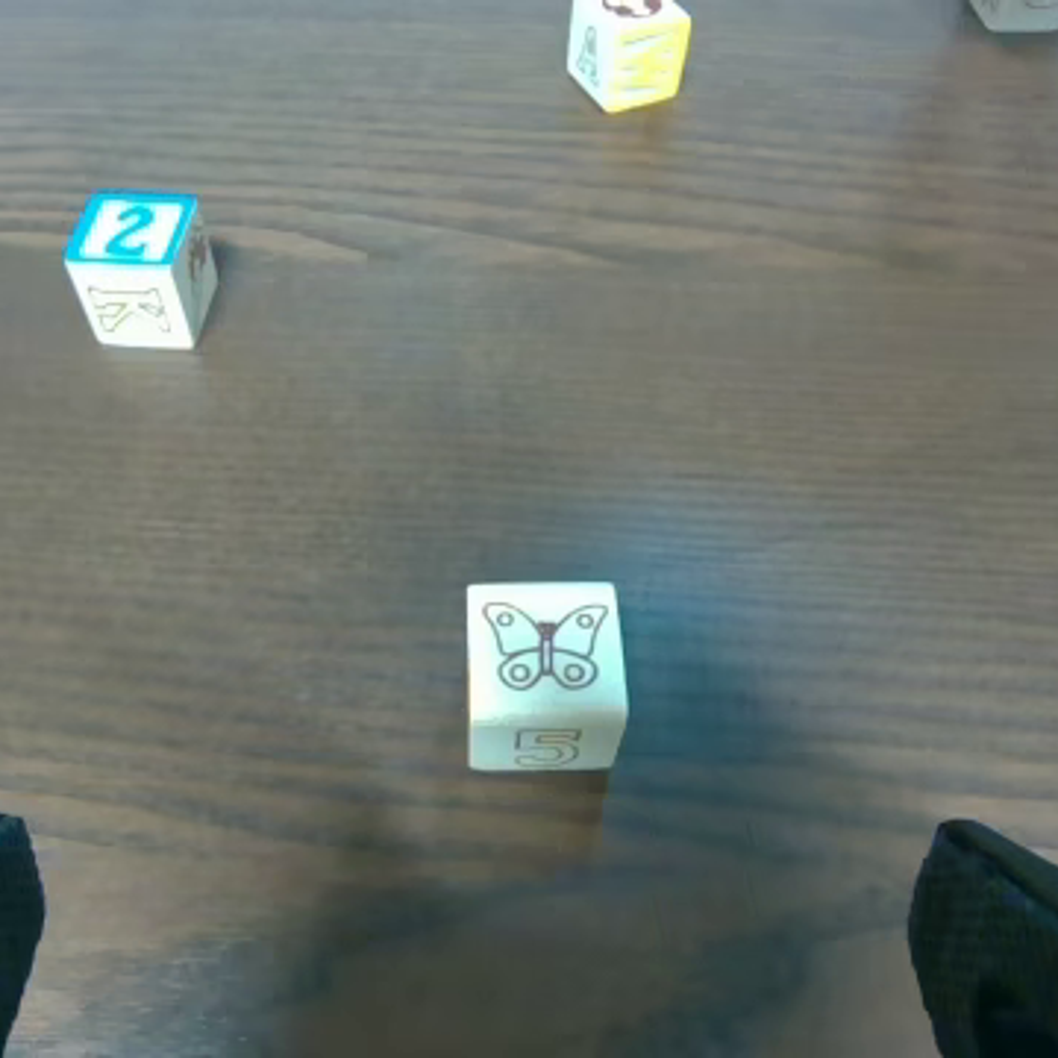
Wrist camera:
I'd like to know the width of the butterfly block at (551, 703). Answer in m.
0.029 metres
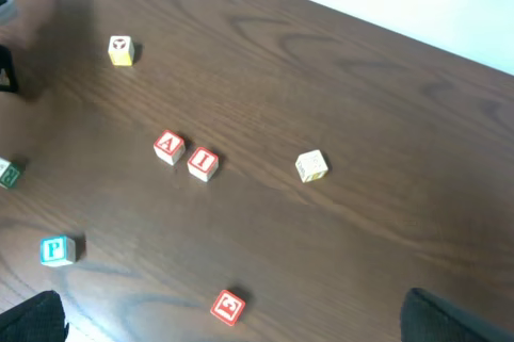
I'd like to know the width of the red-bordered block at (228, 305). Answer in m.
0.030 metres
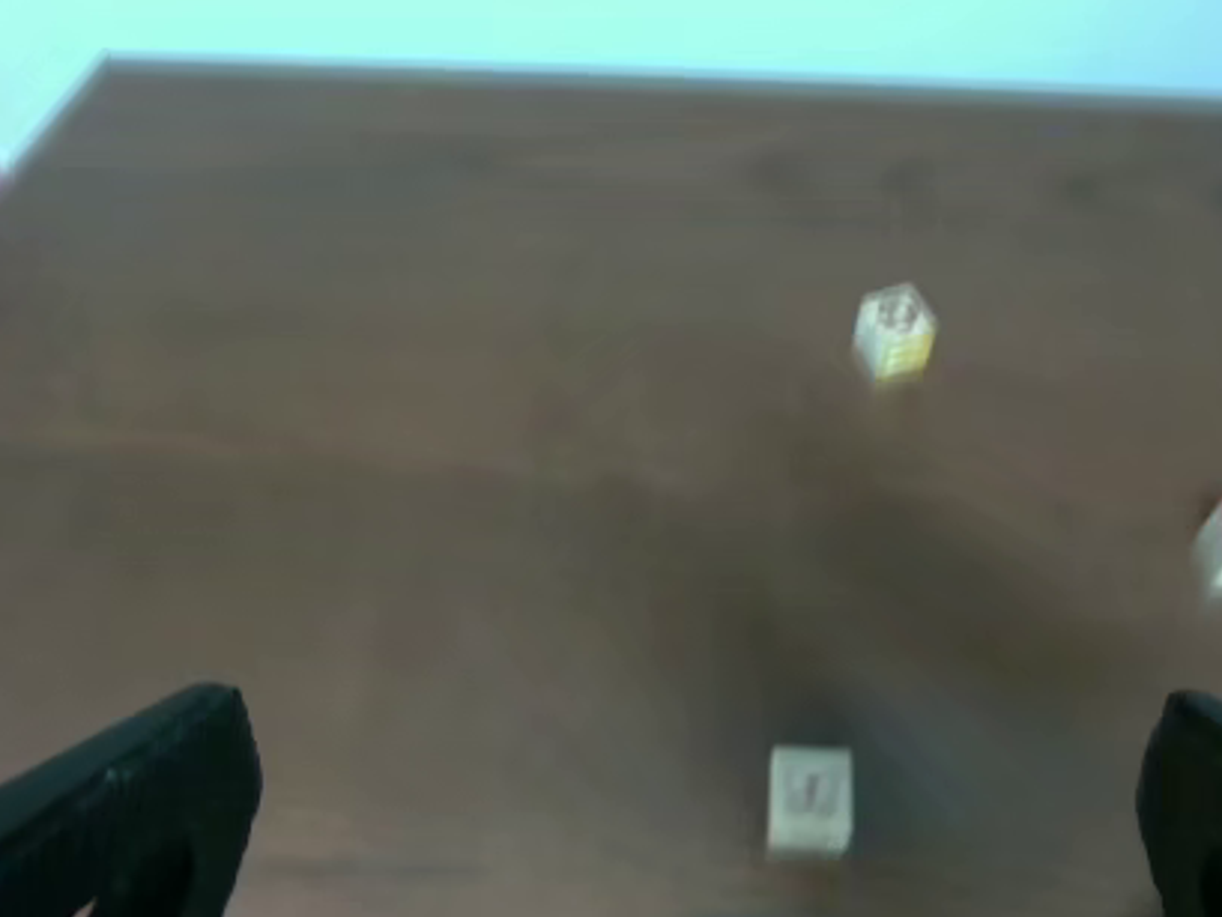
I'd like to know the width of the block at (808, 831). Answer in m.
0.030 metres
